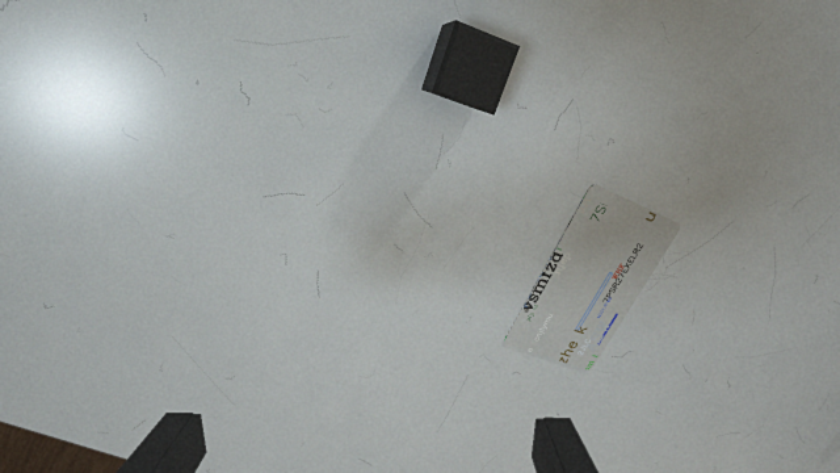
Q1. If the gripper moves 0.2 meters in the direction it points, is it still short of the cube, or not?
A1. nope

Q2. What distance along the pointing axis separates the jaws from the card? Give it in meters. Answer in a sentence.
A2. The forward offset of the card from the gripper's fingertips along the tool axis is 0.113 meters.

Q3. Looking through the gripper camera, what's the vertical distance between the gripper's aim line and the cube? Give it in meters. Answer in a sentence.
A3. In the wrist camera image, the vertical offset of the cube from the gripper's pointing line is 0.085 meters up.

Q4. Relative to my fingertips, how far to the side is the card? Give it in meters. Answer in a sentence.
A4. I need to move sideways to line up with the card, and the move is 0.095 meters right.

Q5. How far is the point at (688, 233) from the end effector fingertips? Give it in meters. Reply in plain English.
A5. Straight-line range from the fingertips to the point at (688, 233): 0.186 meters.

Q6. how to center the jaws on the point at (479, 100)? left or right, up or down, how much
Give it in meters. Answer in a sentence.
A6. The horizontal and vertical correction to target the point at (479, 100) is 0.033 meters right and 0.074 meters up.

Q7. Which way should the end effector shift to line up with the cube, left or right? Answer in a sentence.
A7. Measured against the claw, the cube lies right.

